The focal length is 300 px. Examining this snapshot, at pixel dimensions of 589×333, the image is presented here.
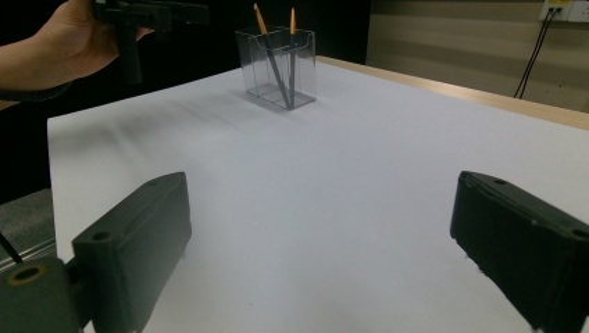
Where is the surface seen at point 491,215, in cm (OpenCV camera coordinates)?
(4.9, 1.3, 7.5)

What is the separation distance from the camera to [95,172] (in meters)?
0.353

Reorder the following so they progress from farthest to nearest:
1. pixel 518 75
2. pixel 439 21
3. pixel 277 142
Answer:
pixel 439 21 → pixel 518 75 → pixel 277 142

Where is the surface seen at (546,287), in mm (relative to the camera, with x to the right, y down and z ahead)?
(51, 25, 61)

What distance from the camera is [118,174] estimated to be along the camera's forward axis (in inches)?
13.59

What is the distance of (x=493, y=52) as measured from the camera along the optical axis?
1257 millimetres

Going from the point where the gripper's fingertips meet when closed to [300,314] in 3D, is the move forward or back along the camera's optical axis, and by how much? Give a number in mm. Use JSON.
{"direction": "forward", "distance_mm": 76}

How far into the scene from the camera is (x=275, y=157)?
1.132 feet

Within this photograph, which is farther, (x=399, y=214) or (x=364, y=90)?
(x=364, y=90)

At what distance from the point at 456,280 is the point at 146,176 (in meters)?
0.311

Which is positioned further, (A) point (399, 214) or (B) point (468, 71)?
(B) point (468, 71)

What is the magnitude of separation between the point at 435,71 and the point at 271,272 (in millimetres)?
1522

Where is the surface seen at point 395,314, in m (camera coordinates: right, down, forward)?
(0.062, 0.090, 0.182)

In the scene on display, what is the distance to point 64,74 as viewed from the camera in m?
0.376

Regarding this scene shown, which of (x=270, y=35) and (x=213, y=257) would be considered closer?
(x=213, y=257)

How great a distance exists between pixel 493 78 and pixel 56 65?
1.511 meters

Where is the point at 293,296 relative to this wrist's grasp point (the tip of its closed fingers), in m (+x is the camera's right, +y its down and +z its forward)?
(-0.009, 0.080, 0.087)

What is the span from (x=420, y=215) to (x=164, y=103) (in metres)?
0.454

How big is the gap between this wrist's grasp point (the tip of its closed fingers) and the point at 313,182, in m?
0.189

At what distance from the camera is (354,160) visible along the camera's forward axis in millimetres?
327

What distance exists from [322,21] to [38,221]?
4.975 ft

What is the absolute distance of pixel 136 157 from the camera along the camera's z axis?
373mm

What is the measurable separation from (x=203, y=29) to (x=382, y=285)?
1.058 meters

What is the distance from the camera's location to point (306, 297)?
0.648 feet

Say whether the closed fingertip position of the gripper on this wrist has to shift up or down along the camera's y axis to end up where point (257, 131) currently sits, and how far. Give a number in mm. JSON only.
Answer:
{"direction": "up", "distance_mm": 53}

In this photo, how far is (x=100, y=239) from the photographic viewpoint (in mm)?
62

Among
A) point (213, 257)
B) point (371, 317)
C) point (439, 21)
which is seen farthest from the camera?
point (439, 21)
